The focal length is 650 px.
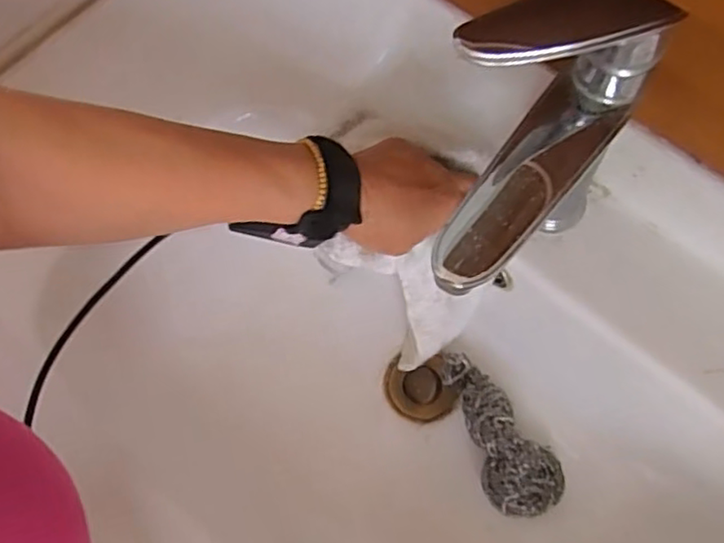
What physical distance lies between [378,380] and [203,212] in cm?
27.2

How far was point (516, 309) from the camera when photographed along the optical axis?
1.709 ft

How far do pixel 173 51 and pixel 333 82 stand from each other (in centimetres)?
14.2

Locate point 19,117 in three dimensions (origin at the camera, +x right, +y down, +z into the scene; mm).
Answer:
(-151, -67, 290)

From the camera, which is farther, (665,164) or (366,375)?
(366,375)

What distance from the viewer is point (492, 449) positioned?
0.50m

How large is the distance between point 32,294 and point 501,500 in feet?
1.27

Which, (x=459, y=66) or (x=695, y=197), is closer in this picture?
(x=695, y=197)

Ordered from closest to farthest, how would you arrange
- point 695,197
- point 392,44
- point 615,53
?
1. point 615,53
2. point 695,197
3. point 392,44

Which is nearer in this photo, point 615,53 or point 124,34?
point 615,53

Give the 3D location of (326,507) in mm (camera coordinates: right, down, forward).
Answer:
(-28, 185, 499)

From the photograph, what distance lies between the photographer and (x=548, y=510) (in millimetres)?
499

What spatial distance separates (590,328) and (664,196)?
0.11m

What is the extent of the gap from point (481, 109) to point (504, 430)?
269mm

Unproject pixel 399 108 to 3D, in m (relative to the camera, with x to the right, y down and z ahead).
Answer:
(0.032, -0.139, 0.568)

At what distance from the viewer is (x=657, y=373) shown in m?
0.47

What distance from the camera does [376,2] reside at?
0.53 m

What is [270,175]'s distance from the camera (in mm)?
368

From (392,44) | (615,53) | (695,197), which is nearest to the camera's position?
(615,53)

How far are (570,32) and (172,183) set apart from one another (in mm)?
211

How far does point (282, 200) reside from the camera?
1.247ft

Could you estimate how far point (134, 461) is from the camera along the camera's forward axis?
43.9 cm

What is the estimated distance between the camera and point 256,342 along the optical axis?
57.5 centimetres
